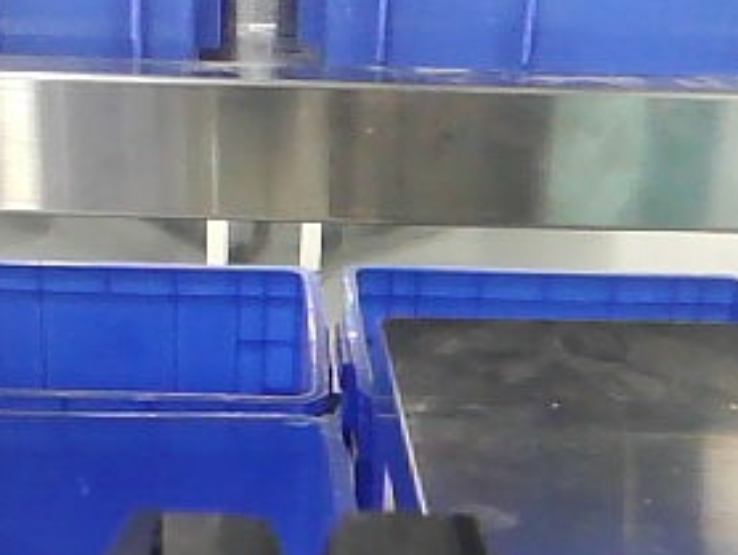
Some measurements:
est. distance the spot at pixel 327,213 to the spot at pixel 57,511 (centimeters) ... 54.3
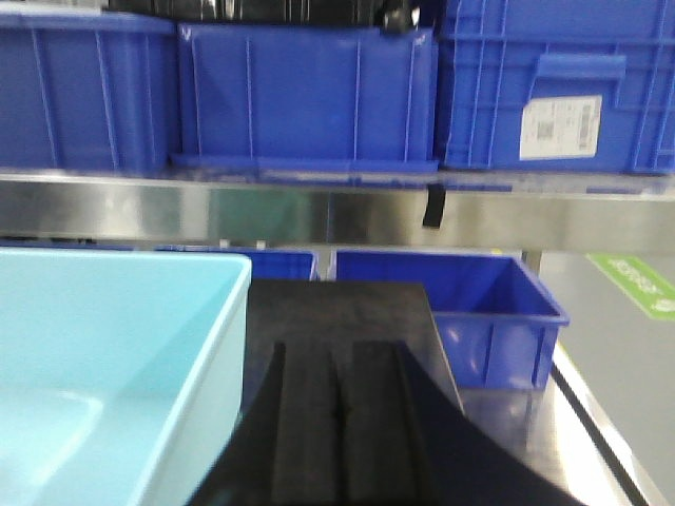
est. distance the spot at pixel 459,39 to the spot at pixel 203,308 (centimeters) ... 49.5
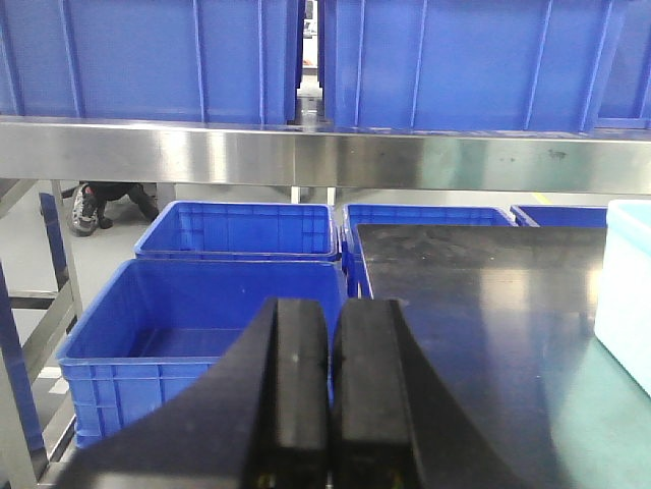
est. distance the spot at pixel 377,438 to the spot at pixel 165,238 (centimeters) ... 111.4
